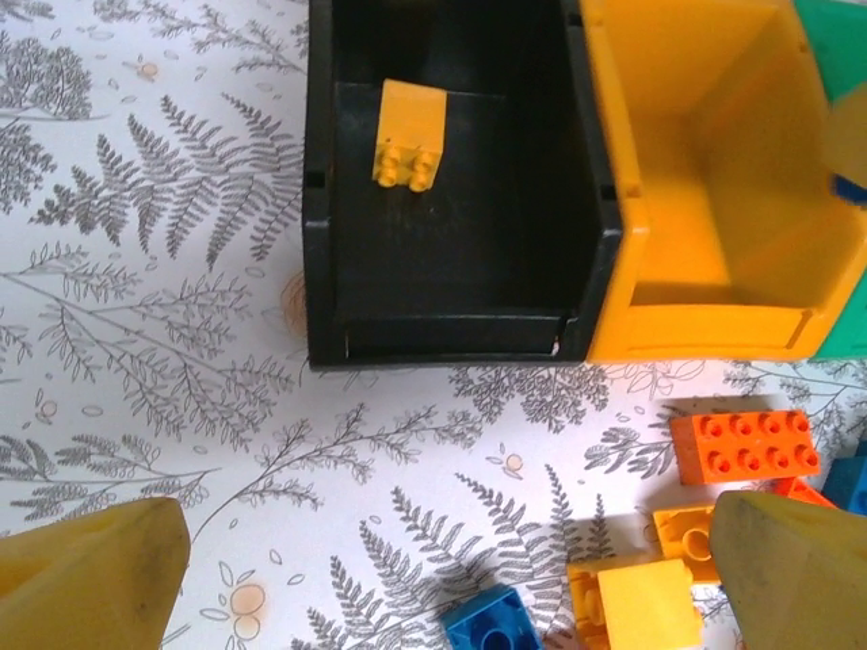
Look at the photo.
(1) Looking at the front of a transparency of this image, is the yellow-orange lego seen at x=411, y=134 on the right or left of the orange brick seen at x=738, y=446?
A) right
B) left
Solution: B
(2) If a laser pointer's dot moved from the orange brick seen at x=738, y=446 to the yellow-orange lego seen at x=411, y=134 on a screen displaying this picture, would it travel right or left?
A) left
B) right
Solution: A
